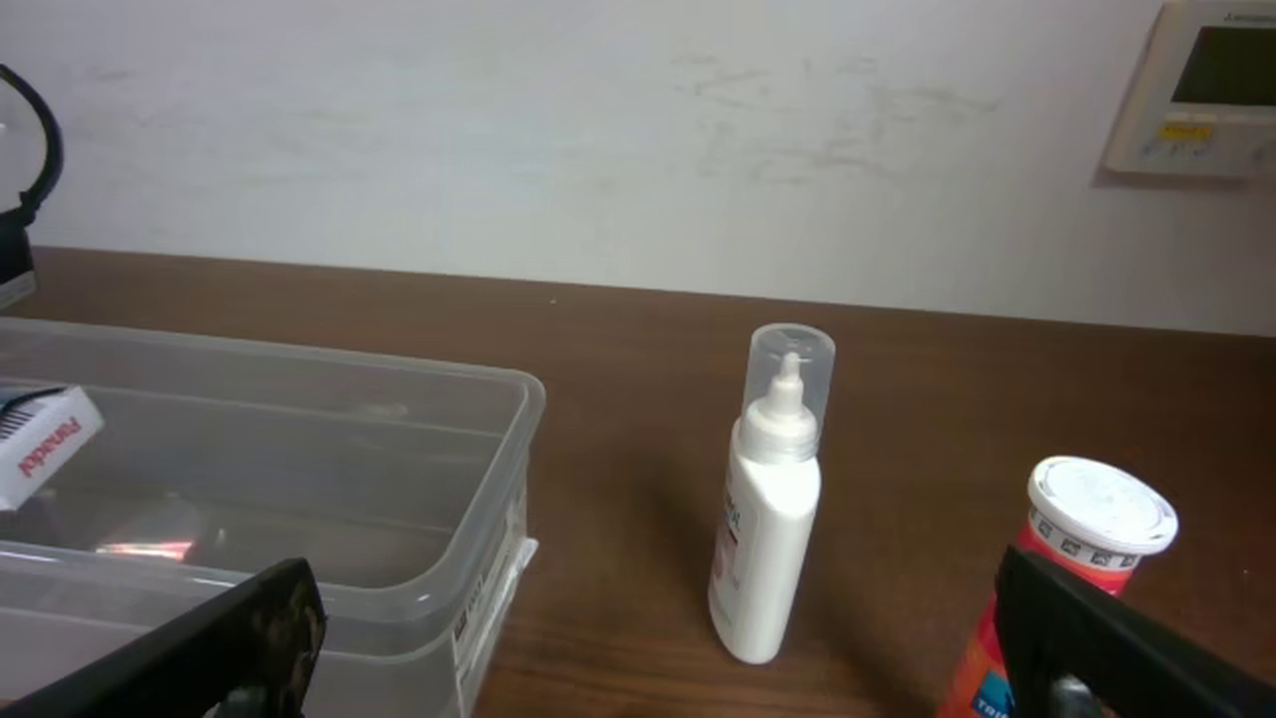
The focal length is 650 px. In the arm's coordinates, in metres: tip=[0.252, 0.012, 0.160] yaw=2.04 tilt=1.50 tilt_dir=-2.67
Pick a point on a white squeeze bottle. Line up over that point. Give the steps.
White squeeze bottle: pixel (772, 475)
Spot straight below the gripper: below the picture
Gap right in the picture ≈ 0.053 m
Gap up in the picture ≈ 0.120 m
Picture right, in the arm's axes = (cos(yaw), sin(yaw)) = (cos(2.04), sin(2.04)) = (-0.452, 0.892)
Picture up, in the arm's axes = (-sin(yaw), cos(yaw)) = (-0.892, -0.452)
Move = gap right × picture right + gap up × picture up = 0.053 × (-0.452, 0.892) + 0.120 × (-0.892, -0.452) = (-0.131, -0.007) m
Target = tip + move = (0.252, 0.012) + (-0.131, -0.007) = (0.121, 0.005) m
Distance to move = √((-0.131)² + (-0.007)²) = 0.131 m
Lined up already (within 0.02 m)? 0.131 ≥ 0.02, so no
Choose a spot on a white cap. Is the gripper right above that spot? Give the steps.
White cap: pixel (1097, 501)
Spot straight below the gripper: below the picture
Gap right in the picture ≈ 0.126 m
Gap up in the picture ≈ 0.066 m
Picture right, in the arm's axes = (cos(yaw), sin(yaw)) = (cos(2.04), sin(2.04)) = (-0.452, 0.892)
Picture up, in the arm's axes = (-sin(yaw), cos(yaw)) = (-0.892, -0.452)
Move = gap right × picture right + gap up × picture up = 0.126 × (-0.452, 0.892) + 0.066 × (-0.892, -0.452) = (-0.116, 0.083) m
Target = tip + move = (0.252, 0.012) + (-0.116, 0.083) = (0.136, 0.095) m
Distance to move = √((-0.116)² + 0.083²) = 0.143 m
Lined up (within 0.02 m)? 0.143 ≥ 0.02, so no
